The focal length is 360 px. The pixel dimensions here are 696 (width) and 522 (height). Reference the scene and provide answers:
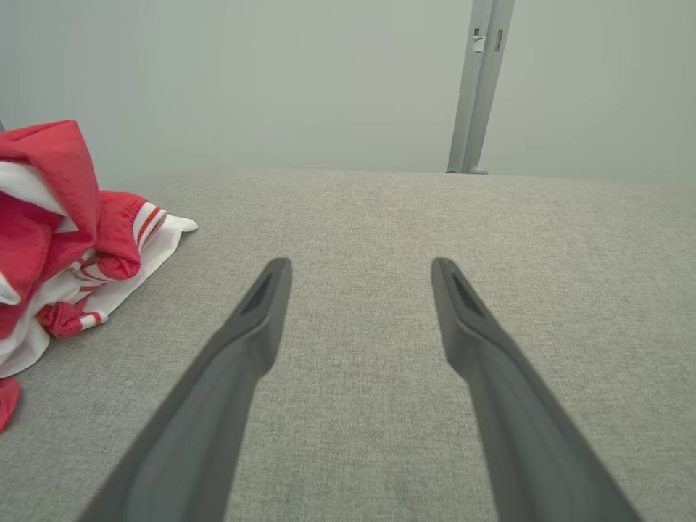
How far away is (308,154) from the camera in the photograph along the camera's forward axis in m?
0.745

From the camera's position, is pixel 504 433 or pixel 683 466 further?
pixel 683 466

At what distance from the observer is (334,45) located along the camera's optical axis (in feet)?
2.032

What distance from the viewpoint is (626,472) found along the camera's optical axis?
166 mm

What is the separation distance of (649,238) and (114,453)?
16.65 inches

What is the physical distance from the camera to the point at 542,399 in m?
0.064

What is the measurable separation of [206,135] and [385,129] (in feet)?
1.214

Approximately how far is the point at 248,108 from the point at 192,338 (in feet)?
1.939

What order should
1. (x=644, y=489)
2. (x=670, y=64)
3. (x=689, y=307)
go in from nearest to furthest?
1. (x=644, y=489)
2. (x=689, y=307)
3. (x=670, y=64)

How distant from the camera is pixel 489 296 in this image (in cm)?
25.0

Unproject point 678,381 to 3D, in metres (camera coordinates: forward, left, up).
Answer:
(0.197, -0.191, -0.070)

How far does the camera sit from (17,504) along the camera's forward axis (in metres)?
0.161

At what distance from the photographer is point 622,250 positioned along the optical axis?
290 millimetres

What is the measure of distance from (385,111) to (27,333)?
641mm

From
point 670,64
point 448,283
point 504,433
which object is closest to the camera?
point 504,433

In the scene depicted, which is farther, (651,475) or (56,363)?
(56,363)

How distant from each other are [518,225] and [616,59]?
56.1 cm

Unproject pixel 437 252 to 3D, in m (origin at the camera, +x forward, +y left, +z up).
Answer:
(0.290, -0.074, 0.007)

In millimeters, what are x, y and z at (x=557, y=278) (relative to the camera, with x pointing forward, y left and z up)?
(263, -157, -13)

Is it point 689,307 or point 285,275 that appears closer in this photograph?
point 285,275

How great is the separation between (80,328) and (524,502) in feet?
0.845

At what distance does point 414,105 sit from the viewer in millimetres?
676

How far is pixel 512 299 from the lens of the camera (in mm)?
248
